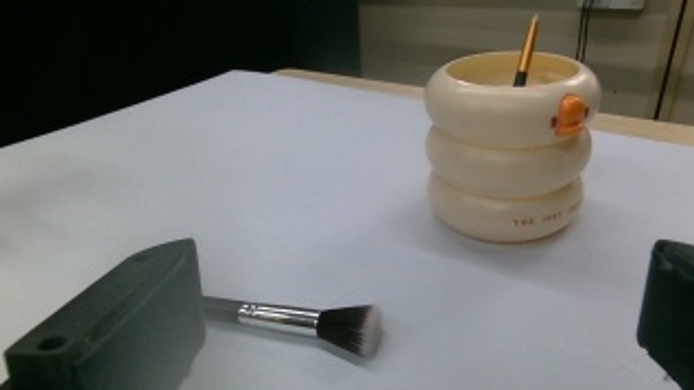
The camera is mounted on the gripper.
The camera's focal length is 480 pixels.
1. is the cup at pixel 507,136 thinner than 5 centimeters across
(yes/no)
no
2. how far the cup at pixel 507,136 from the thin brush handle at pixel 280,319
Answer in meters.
0.155 meters
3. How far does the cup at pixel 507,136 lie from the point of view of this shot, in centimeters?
25.6 centimeters
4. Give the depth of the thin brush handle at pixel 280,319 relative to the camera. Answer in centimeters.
24.5 centimeters
